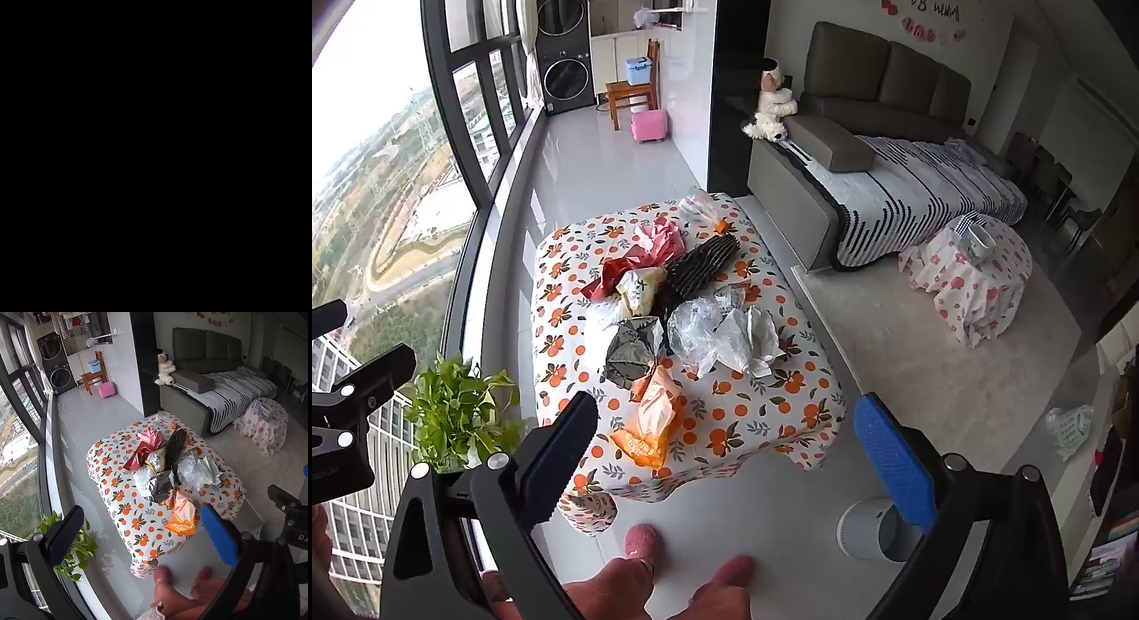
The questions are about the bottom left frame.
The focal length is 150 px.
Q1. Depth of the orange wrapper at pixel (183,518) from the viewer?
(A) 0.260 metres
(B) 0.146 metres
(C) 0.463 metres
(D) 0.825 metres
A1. (C)

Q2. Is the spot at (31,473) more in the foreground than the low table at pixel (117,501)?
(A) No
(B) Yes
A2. (A)

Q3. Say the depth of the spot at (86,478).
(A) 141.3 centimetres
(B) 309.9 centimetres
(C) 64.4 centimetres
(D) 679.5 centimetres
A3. (A)

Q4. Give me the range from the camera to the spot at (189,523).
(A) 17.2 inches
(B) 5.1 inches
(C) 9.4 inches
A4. (A)

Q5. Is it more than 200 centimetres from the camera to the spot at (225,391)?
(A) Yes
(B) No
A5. (B)

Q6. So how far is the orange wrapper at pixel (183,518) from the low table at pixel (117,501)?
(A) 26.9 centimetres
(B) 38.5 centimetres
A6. (A)

